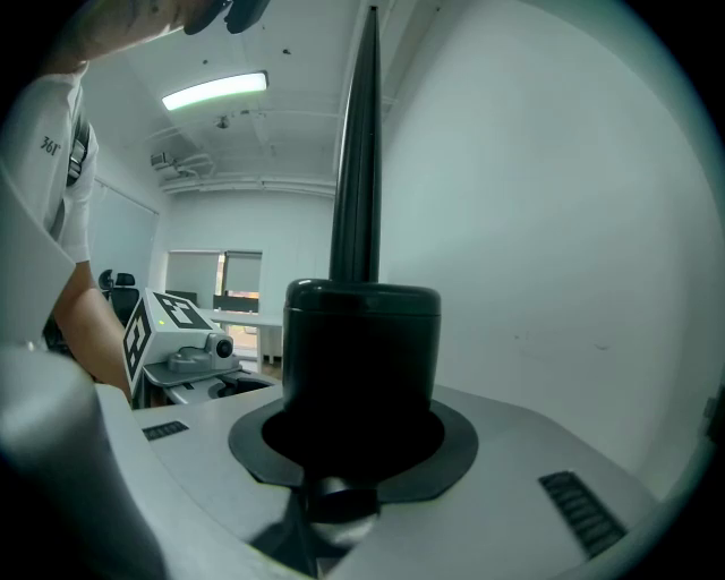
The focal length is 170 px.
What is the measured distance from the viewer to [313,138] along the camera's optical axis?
217.0cm

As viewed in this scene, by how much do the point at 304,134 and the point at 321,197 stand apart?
3.547 ft

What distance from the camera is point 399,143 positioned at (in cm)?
124.8

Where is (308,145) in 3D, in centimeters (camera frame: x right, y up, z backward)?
(-87.7, 240.9, -230.1)

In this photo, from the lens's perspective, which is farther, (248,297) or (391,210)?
(248,297)

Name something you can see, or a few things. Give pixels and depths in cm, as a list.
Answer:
- black round knob (363, 363): 6.4 cm
- black frame bar (360, 147): 6.7 cm

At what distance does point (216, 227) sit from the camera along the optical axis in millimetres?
2243

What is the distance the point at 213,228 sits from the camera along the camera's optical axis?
2.230 meters

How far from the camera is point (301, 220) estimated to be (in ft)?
8.401

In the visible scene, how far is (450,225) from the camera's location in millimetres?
666

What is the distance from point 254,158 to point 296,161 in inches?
30.54

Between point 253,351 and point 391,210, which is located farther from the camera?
point 253,351

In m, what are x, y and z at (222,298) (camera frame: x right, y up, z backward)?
(-2.149, -0.139, -2.236)

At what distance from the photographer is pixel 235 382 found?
127mm

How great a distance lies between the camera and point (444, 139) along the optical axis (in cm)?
66.1

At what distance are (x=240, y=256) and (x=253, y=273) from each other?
0.362m

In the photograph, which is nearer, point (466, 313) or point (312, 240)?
point (466, 313)

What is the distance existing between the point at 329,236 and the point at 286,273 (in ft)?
2.932
